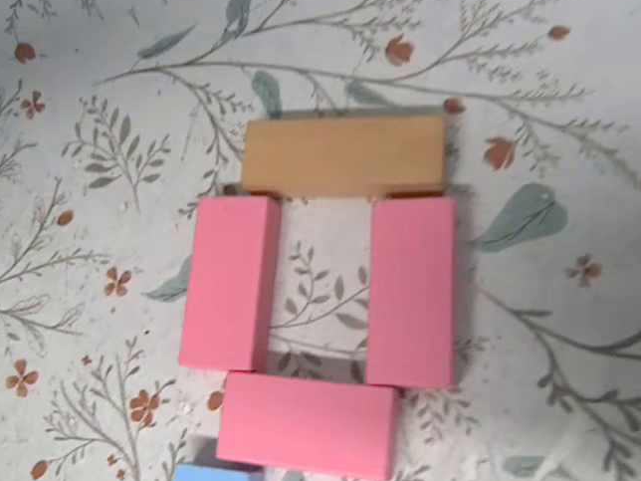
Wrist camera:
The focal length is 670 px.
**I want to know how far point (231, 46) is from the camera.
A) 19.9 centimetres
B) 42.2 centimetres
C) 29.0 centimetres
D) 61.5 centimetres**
C

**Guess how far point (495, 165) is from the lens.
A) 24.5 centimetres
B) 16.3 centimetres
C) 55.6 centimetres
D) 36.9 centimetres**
A

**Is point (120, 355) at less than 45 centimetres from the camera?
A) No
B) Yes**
B

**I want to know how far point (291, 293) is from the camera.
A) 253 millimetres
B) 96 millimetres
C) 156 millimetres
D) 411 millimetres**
A

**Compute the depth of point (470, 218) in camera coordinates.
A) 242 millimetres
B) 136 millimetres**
A

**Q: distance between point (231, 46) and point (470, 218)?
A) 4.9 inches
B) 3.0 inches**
A

